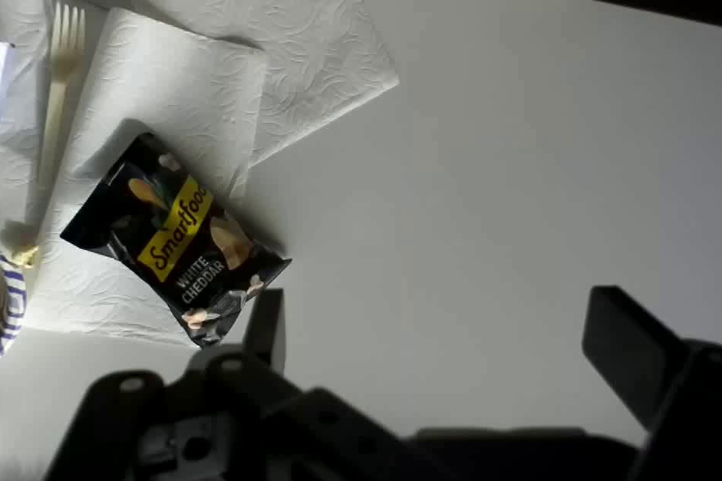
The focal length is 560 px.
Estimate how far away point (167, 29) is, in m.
0.48
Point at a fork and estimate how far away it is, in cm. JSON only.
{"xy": [60, 71], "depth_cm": 46.9}
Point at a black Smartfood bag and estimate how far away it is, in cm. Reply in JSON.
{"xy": [182, 240], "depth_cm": 47.3}
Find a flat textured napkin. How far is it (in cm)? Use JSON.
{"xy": [316, 36], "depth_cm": 51.6}
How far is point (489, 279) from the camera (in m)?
0.60
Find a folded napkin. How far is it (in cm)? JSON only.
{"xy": [174, 78], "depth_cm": 49.4}
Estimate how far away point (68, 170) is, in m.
0.47
